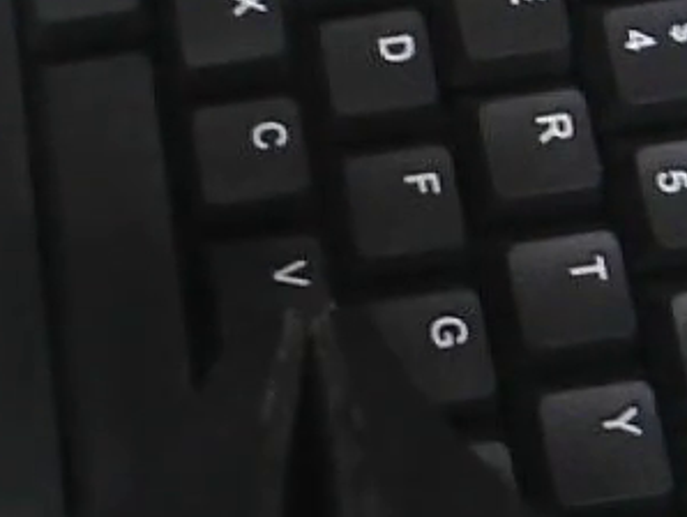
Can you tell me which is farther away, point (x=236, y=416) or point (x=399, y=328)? point (x=399, y=328)
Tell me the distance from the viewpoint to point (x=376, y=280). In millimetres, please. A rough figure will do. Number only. 150
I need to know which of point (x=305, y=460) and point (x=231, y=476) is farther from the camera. point (x=305, y=460)
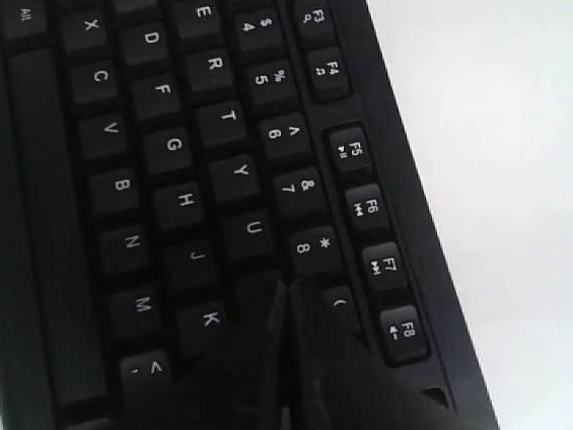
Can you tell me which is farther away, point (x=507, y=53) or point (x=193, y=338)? point (x=507, y=53)
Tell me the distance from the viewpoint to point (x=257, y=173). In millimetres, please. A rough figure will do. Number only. 158
